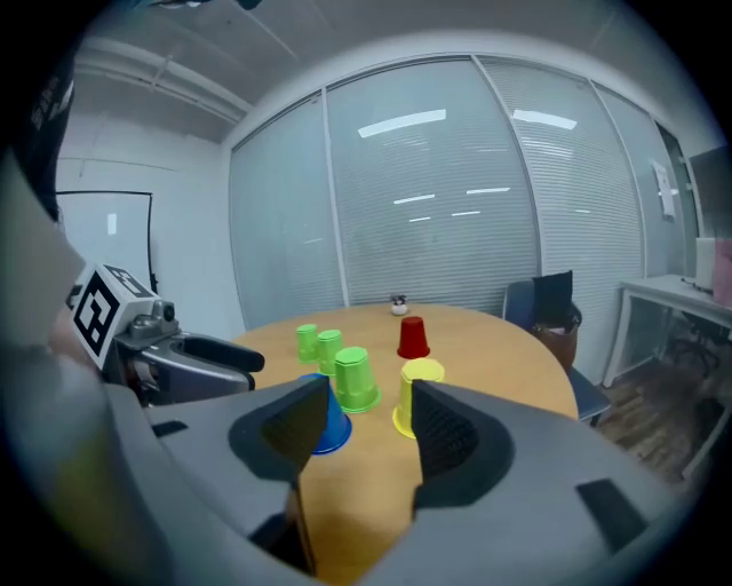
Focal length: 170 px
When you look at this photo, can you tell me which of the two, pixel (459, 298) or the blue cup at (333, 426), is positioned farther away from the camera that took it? Pixel (459, 298) lies farther out.
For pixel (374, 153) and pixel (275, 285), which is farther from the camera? pixel (275, 285)
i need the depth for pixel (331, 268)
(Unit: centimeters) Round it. Estimated at 100 centimetres.
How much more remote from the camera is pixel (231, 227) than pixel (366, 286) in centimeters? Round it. Pixel (231, 227) is farther by 27 centimetres.
